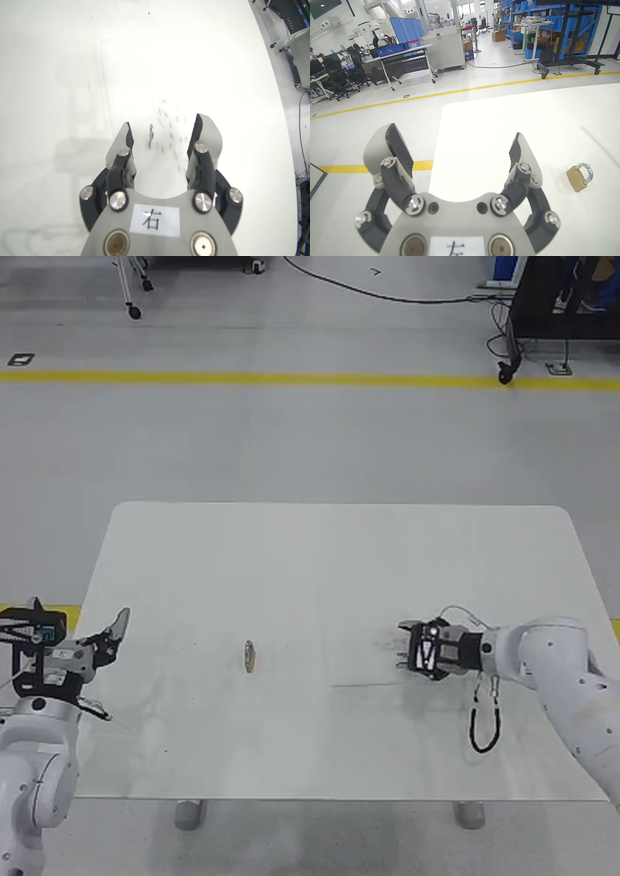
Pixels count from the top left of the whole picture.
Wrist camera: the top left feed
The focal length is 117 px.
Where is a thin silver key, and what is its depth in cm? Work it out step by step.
Pixel: (151, 136)
Opposite edges: (150, 148), (152, 124)
Apparent span = sqrt((152 - 150)^2 + (148 - 124)^2) = 24 px
Actual span ≈ 3.2 cm
Distance from the camera = focal length * actual span / apparent span = 117 * 3.2 / 24 = 15.6 cm
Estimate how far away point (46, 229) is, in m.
0.103
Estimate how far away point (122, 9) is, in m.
0.175
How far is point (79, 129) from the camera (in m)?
0.130
